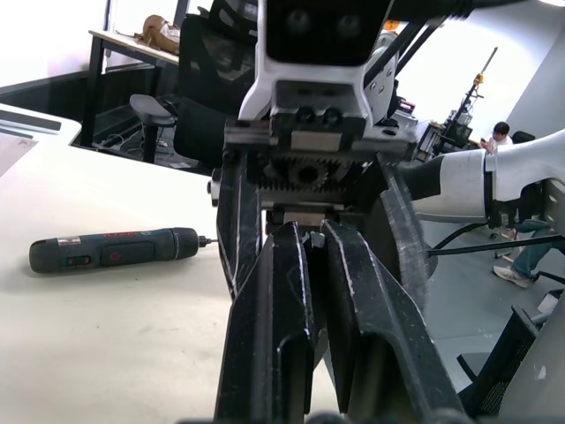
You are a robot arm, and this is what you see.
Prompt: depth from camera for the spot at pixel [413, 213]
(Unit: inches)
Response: The spot at pixel [413, 213] sits about 4.5 inches away.

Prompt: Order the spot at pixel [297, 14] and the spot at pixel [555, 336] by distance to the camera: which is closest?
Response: The spot at pixel [297, 14] is closest.

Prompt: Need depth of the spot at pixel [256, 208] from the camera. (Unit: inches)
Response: Roughly 4.4 inches from the viewpoint.

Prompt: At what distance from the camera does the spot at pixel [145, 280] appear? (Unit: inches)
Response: Its depth is about 15.0 inches.

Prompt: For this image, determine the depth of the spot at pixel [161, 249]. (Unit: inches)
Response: Its depth is about 15.9 inches.

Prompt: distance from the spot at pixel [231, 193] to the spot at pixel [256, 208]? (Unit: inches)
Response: About 0.5 inches, straight-line.

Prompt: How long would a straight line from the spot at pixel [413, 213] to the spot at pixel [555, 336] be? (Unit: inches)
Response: I'd say 9.1 inches.

